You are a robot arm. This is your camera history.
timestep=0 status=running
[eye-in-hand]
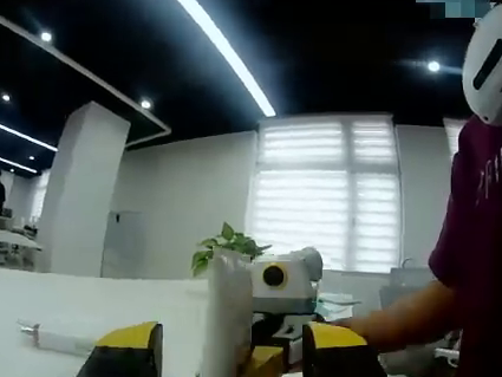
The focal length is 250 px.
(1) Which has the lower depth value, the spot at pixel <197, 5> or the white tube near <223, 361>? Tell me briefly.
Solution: the white tube near <223, 361>
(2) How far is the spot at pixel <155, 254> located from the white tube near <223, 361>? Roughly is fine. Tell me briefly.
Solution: Close to 3.3 meters.
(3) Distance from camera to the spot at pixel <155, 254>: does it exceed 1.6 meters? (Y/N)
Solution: Y
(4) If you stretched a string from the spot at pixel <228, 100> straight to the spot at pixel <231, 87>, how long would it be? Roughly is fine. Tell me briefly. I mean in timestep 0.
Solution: They're about 0.2 meters apart.
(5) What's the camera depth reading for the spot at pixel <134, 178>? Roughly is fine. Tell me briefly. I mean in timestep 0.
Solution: The depth is 3.7 meters.
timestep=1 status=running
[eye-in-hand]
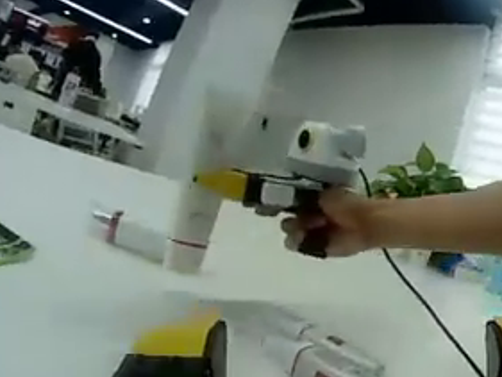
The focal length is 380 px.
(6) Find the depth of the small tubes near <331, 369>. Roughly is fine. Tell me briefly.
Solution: About 0.3 meters from the camera.
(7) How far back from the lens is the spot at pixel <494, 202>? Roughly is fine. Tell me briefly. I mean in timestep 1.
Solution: Depth: 0.3 meters.
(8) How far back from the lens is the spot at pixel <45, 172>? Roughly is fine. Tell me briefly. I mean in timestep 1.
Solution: It's 0.7 meters away.
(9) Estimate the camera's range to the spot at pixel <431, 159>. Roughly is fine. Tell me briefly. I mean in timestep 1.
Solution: Close to 1.2 meters.
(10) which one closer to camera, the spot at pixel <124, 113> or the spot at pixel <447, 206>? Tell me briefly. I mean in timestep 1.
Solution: Should be the spot at pixel <447, 206>.
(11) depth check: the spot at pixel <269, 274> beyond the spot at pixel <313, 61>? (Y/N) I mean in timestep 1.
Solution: N
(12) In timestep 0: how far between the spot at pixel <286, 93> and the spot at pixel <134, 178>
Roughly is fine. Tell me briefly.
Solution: Around 2.6 meters.
